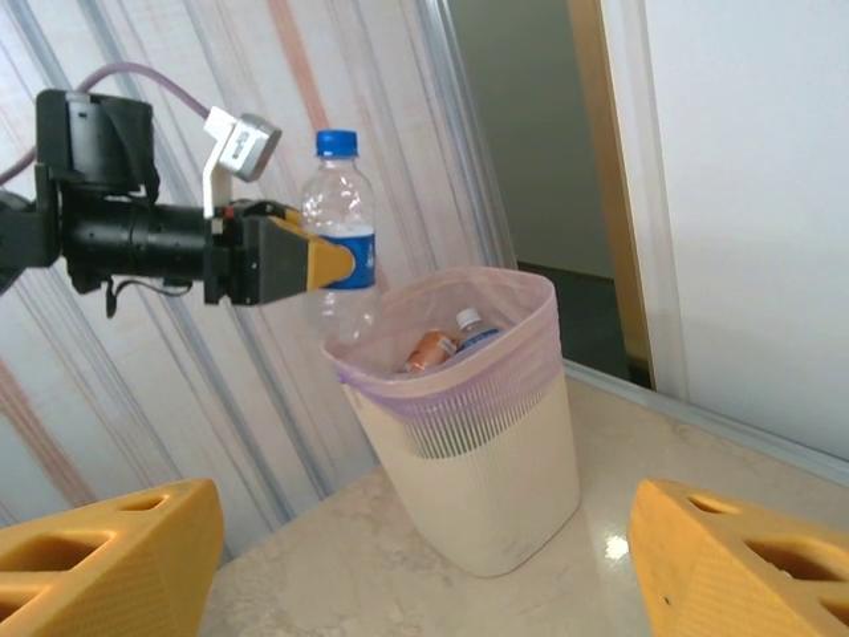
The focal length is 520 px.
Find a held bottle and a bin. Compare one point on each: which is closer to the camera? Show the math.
Held bottle: pixel (338, 232), depth ≈ 37.8 cm
Bin: pixel (484, 451), depth ≈ 54.3 cm
Depths: 37.8 < 54.3
Answer: held bottle
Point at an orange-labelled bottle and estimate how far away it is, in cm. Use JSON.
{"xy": [426, 349], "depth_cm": 70.4}
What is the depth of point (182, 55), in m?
0.676
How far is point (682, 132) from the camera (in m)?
0.673
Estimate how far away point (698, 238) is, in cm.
72.2
